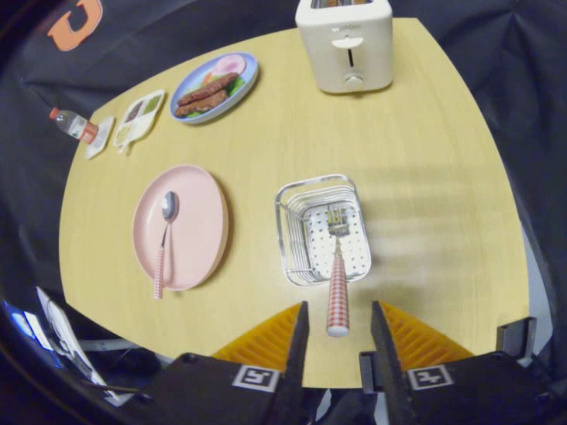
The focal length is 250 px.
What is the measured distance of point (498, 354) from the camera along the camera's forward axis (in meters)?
0.051

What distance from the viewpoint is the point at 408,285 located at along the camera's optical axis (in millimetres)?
248

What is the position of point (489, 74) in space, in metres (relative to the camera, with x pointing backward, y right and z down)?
(-0.544, 0.728, -0.606)

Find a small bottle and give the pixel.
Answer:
(73,125)

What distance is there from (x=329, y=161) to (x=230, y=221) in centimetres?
17.3

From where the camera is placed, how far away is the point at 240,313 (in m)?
0.313

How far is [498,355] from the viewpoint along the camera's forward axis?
5.0 cm

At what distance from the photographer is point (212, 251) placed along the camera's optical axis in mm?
349

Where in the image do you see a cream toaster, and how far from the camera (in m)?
(347,42), 0.234 m

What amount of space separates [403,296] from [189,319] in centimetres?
31.3

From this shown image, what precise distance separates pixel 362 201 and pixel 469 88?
0.903 meters

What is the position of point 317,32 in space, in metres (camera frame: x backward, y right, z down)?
(-0.230, 0.023, -0.255)

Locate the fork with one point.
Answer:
[338, 279]

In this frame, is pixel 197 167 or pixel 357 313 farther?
pixel 197 167

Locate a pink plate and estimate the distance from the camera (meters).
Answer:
(195,231), 0.371 meters

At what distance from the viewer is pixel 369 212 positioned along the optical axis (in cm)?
29.3

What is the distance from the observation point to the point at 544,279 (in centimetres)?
53.3

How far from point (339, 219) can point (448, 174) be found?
0.531 ft

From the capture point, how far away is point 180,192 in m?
0.402

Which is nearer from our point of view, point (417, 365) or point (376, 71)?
point (417, 365)

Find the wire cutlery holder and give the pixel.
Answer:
(294, 224)

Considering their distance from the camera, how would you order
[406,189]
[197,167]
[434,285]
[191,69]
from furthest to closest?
[191,69], [197,167], [406,189], [434,285]

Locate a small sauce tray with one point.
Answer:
(140, 118)
